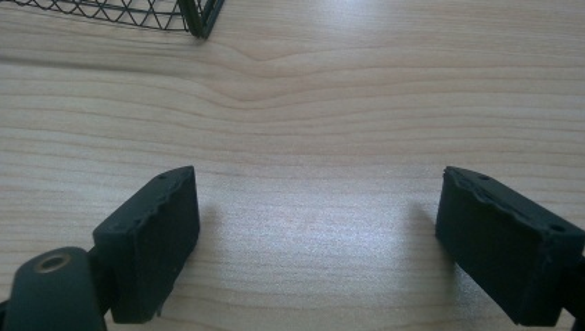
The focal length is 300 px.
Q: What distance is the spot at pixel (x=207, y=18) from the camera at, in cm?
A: 15.1 cm
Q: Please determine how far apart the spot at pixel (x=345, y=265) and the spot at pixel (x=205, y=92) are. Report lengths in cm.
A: 9.2 cm
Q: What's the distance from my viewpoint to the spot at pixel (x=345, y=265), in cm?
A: 9.9 cm
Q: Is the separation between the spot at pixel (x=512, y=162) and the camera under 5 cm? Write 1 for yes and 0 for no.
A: 0
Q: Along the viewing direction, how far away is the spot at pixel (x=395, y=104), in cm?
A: 12.9 cm
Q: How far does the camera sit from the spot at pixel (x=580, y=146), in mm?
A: 119 mm
